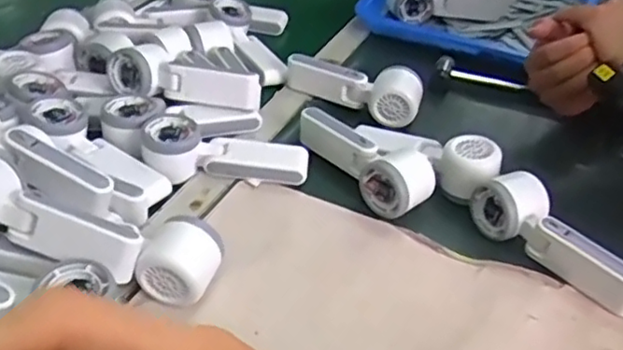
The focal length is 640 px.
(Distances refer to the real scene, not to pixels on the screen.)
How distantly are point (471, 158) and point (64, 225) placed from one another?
0.38 metres

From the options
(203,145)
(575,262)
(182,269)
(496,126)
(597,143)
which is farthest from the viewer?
(496,126)

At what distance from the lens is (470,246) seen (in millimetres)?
618

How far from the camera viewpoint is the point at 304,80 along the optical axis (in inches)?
30.46

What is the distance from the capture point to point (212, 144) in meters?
0.66

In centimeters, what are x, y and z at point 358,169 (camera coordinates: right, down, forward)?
(4.8, -0.6, 65.8)

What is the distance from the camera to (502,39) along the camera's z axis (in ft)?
2.97

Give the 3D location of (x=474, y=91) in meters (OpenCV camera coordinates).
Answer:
(0.215, -0.111, 0.837)

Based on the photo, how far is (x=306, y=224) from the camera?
0.60 m

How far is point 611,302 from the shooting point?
21.76 inches

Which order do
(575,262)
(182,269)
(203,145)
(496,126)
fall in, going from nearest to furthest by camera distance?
(182,269)
(575,262)
(203,145)
(496,126)

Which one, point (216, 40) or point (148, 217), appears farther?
point (216, 40)

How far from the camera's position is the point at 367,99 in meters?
0.74

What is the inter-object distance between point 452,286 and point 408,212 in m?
0.10

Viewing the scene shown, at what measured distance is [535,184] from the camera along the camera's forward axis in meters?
0.60

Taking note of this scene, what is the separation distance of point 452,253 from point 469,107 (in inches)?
11.64

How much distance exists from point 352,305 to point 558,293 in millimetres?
187

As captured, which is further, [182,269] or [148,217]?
[148,217]

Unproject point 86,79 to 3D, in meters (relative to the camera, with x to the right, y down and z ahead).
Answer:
(-0.259, -0.110, 0.734)

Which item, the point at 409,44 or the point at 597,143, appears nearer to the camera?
the point at 597,143

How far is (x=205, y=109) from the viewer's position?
70.0 centimetres

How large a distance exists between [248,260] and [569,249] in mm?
283

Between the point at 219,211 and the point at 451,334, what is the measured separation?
24.0 centimetres
